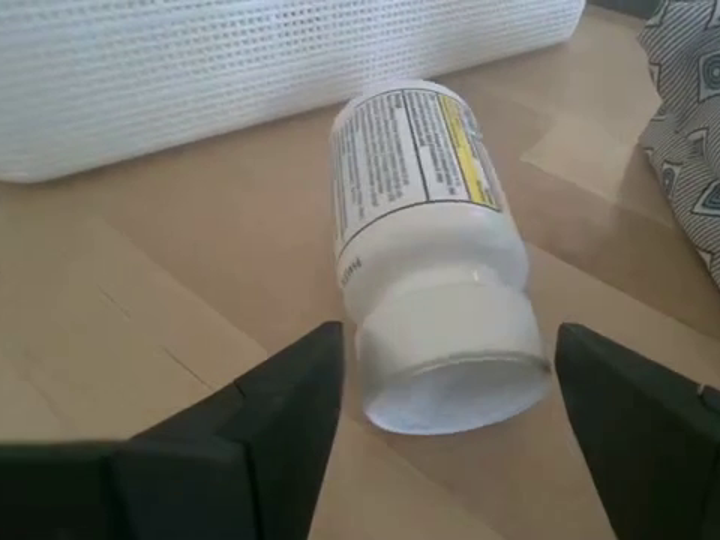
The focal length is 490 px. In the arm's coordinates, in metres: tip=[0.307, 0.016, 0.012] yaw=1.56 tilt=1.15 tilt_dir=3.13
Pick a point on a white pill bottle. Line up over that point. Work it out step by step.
White pill bottle: at (429, 246)
Going straight down, the gripper lands at: (457, 354)
Offset right in the image ≈ -0.007 m
Offset up in the image ≈ 0.015 m
Image right, in the arm's axes = (cos(yaw), sin(yaw)) = (cos(1.56), sin(1.56)) = (0.011, 1.000)
Image up, in the arm's axes = (-sin(yaw), cos(yaw)) = (-1.000, 0.011)
Move = offset right × image right + offset up × image up = -0.007 × (0.011, 1.000) + 0.015 × (-1.000, 0.011) = (-0.015, -0.007) m
Target = tip + move = (0.307, 0.016) + (-0.015, -0.007) = (0.292, 0.009) m
Length of the move = √((-0.015)² + (-0.007)²) = 0.017 m
Lined up to begin with (within 0.02 m)? 0.017 < 0.02, so yes
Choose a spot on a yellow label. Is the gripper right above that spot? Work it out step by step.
Yellow label: at (449, 105)
Going straight down, the gripper lands at: (457, 354)
Offset right in the image ≈ -0.001 m
Offset up in the image ≈ 0.069 m
Image right, in the arm's axes = (cos(yaw), sin(yaw)) = (cos(1.56), sin(1.56)) = (0.011, 1.000)
Image up, in the arm's axes = (-sin(yaw), cos(yaw)) = (-1.000, 0.011)
Move = offset right × image right + offset up × image up = -0.001 × (0.011, 1.000) + 0.069 × (-1.000, 0.011) = (-0.069, 0.000) m
Target = tip + move = (0.307, 0.016) + (-0.069, 0.000) = (0.238, 0.016) m
Length of the move = √((-0.069)² + 0.000²) = 0.069 m
Lined up (within 0.02 m)? 0.069 ≥ 0.02, so no
